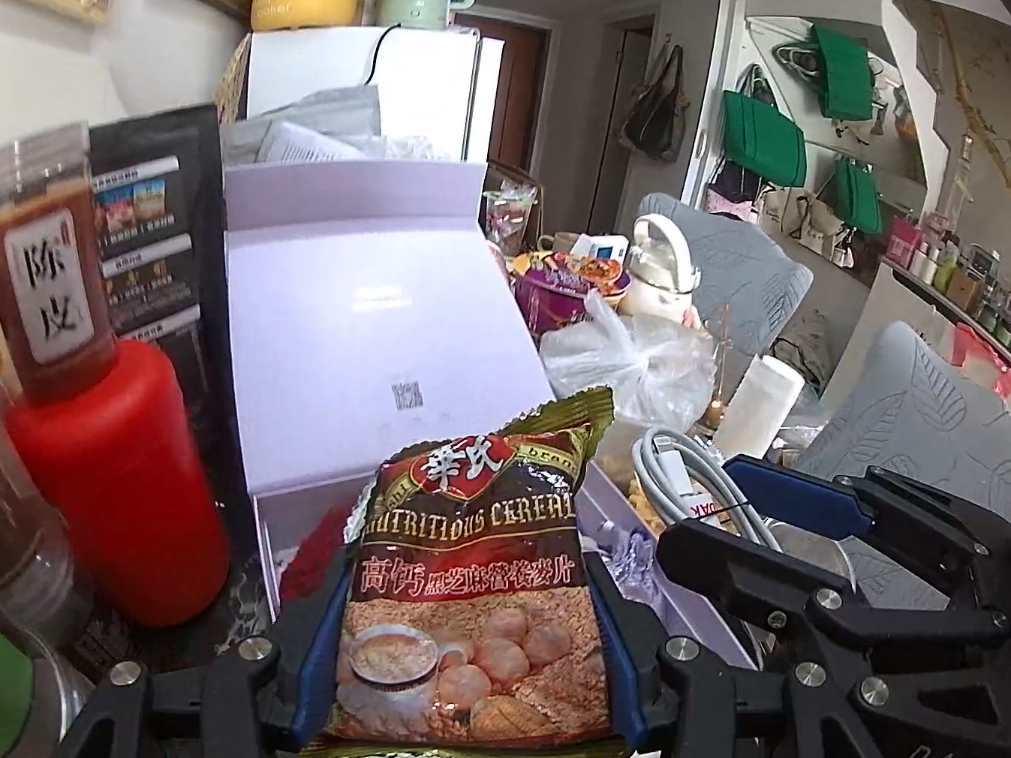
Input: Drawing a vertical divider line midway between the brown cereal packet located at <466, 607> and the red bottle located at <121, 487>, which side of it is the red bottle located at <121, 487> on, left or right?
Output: left
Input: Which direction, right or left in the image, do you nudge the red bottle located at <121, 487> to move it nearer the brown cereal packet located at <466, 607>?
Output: right
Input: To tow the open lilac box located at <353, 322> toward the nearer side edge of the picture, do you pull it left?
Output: yes
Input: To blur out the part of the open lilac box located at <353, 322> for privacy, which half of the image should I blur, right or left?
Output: left
